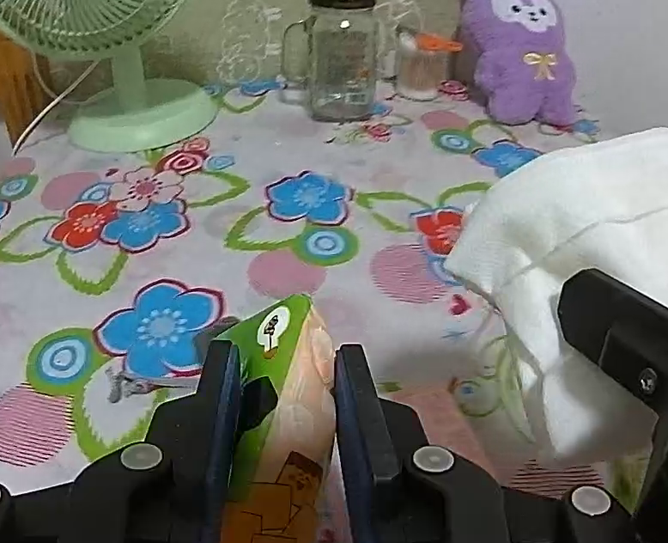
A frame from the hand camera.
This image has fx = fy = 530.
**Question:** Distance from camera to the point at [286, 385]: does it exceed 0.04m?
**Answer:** Yes.

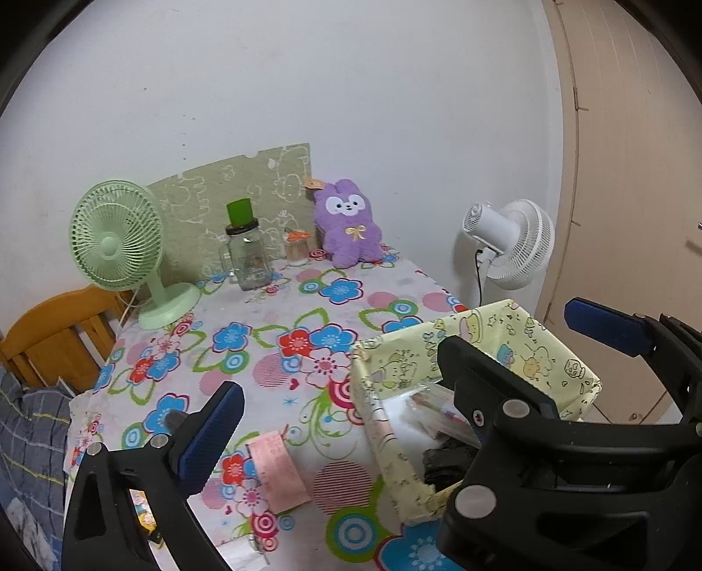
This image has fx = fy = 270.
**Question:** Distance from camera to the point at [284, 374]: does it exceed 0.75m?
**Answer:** No.

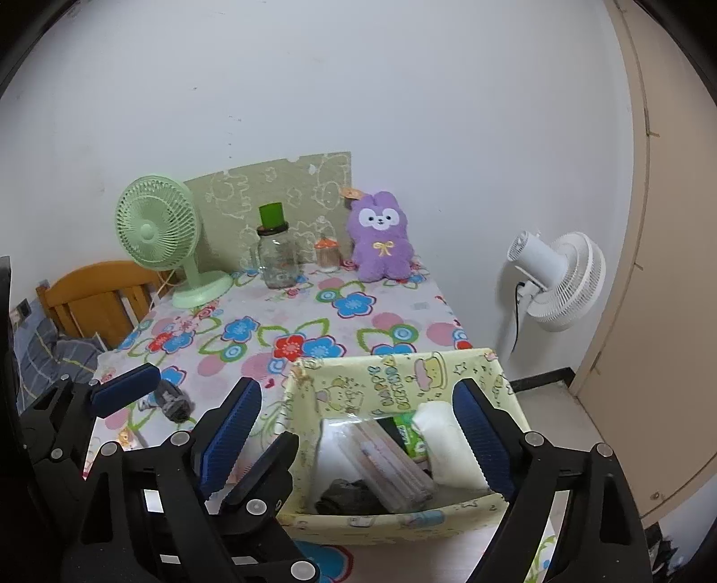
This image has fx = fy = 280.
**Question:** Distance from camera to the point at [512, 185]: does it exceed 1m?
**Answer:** No.

